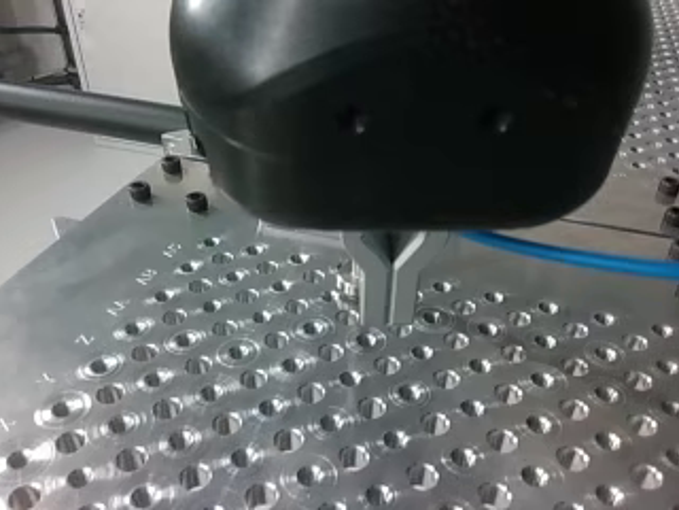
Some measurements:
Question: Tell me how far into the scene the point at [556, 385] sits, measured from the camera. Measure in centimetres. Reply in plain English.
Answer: 21.3 centimeters, roughly.

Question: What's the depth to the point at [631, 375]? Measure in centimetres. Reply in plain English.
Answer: Around 21.9 centimeters.

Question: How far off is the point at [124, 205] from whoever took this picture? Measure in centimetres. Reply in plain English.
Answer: The depth is 30.5 centimeters.

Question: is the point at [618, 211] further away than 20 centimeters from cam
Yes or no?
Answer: Yes.

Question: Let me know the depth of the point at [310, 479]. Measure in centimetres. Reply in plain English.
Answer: It's 18.2 centimeters away.

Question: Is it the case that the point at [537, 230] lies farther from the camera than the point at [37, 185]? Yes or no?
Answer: No.

